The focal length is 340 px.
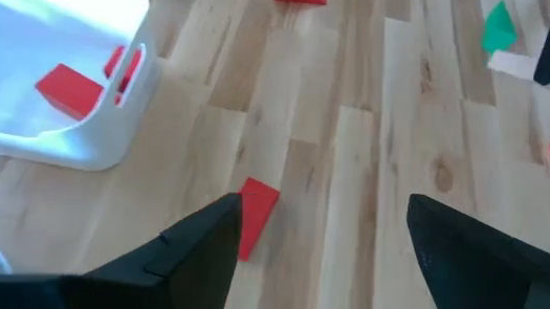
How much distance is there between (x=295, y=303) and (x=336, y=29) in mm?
297

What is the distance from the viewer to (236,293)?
10.28 inches

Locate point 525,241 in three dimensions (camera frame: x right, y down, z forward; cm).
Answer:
(23.0, 8.0, 29.3)

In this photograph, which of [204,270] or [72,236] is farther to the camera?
[72,236]

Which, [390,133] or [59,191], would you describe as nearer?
[59,191]

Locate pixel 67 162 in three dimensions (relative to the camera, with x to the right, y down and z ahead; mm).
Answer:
(-163, 7, 280)

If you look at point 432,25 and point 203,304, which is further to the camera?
point 432,25

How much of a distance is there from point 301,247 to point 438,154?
16.8cm

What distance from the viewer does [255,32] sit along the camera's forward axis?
380mm

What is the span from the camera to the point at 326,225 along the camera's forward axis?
0.29m

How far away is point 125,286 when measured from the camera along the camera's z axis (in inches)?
1.83

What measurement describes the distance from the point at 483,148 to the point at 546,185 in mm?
71

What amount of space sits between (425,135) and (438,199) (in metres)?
0.07

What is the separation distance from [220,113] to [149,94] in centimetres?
6.6

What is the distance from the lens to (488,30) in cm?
39.5

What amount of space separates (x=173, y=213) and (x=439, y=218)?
0.782 feet

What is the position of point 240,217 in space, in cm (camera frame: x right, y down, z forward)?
(-1.0, 1.9, 10.4)

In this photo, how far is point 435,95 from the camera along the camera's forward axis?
35.9 centimetres

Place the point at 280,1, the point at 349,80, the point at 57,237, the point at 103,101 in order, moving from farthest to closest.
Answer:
the point at 280,1 > the point at 349,80 > the point at 57,237 > the point at 103,101

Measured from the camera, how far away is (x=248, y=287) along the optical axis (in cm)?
26.4

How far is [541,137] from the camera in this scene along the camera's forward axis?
345mm

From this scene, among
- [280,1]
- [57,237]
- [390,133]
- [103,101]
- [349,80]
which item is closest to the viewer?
[103,101]

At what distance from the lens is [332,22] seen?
39.7cm
